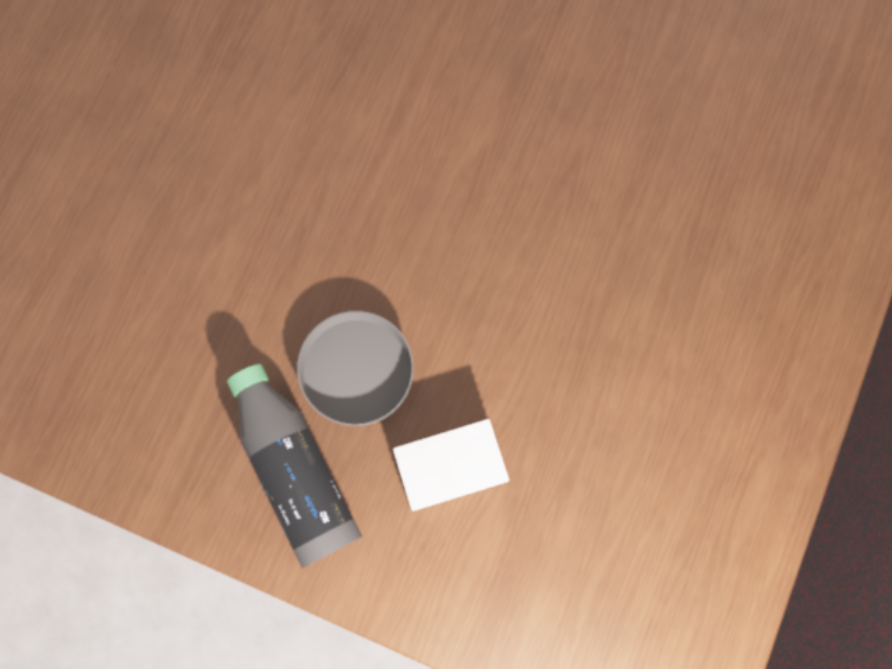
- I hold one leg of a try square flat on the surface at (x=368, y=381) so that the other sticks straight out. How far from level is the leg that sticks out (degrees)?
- 90 degrees
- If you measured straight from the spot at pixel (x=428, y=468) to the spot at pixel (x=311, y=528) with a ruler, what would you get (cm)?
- 10 cm
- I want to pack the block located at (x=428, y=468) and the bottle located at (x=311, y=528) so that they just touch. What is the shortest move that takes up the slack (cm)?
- 4 cm
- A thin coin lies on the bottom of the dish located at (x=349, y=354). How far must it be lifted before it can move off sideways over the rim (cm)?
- 2 cm
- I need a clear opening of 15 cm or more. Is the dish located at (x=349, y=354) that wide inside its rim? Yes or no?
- No
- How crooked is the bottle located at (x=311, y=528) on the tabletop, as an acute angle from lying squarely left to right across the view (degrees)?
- 62 degrees
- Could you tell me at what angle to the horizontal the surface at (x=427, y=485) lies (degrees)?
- 0 degrees
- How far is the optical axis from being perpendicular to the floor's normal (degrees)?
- 79 degrees
